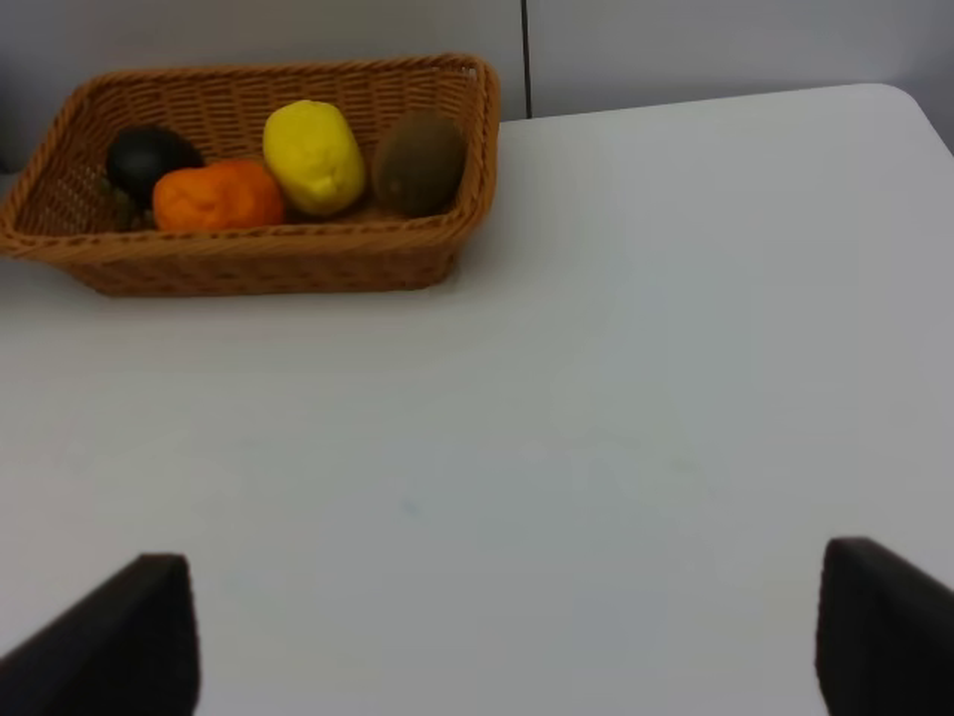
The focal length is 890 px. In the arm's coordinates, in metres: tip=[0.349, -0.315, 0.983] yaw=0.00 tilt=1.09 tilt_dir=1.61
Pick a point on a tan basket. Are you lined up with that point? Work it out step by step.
Tan basket: pixel (255, 246)
Going straight down, the gripper lands: below the picture
Offset right in the picture ≈ -0.138 m
Offset up in the picture ≈ 0.309 m
Picture right, in the arm's axes = (cos(yaw), sin(yaw)) = (cos(0.00), sin(0.00)) = (1.000, 0.000)
Picture up, in the arm's axes = (-sin(yaw), cos(yaw)) = (0.000, 1.000)
Move = offset right * picture right + offset up * picture up = -0.138 * (1.000, 0.000) + 0.309 * (0.000, 1.000) = (-0.138, 0.309) m
New position = tip + move = (0.349, -0.315) + (-0.138, 0.309) = (0.211, -0.006) m
Length of the move = sqrt((-0.138)^2 + 0.309^2) = 0.338 m
Lined up (within 0.02 m)? 0.338 >= 0.02, so no
